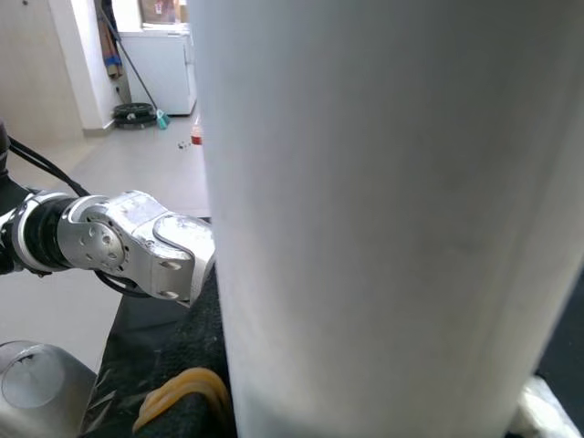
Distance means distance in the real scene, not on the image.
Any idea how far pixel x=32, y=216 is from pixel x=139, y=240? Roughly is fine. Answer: 4in
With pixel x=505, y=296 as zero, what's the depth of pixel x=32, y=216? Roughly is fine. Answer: 9in
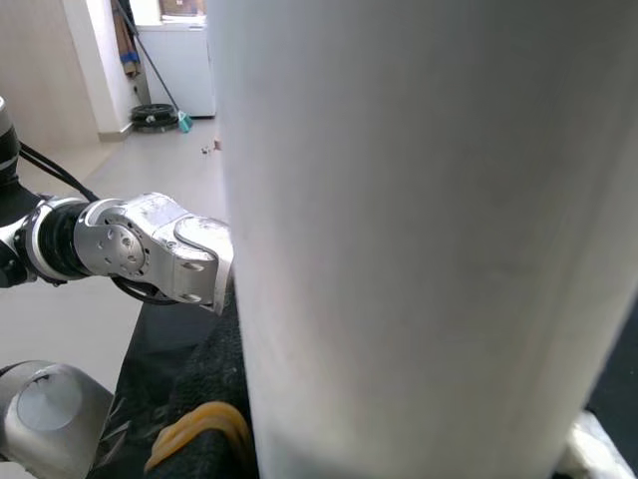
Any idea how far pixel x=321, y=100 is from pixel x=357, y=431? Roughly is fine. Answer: 2in
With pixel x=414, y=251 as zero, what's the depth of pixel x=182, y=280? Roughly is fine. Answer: 8in
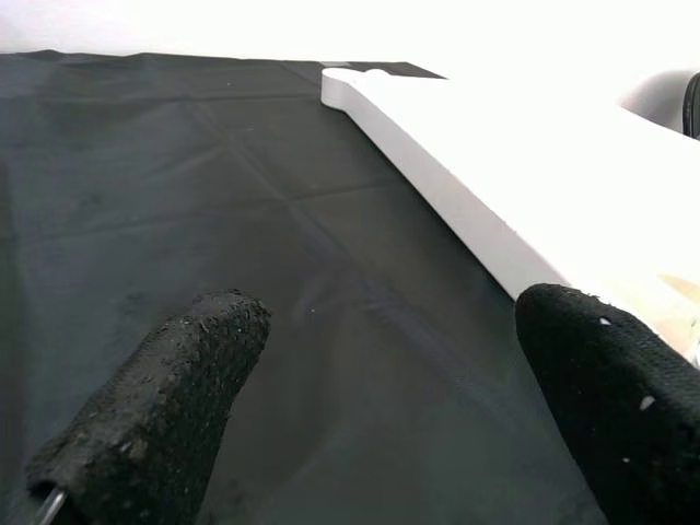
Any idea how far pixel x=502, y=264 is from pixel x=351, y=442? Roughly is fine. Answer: 6in
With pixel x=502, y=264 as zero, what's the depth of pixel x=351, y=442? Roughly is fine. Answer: -4in
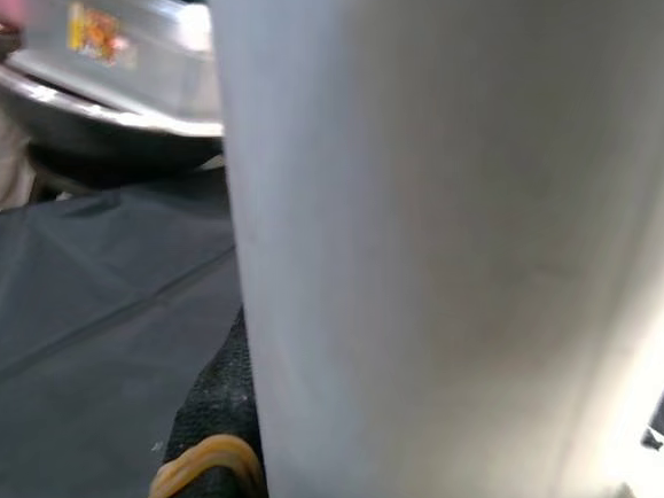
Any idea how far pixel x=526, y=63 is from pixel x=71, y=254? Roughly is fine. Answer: 19in
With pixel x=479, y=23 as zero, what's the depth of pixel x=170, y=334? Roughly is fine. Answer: 14in
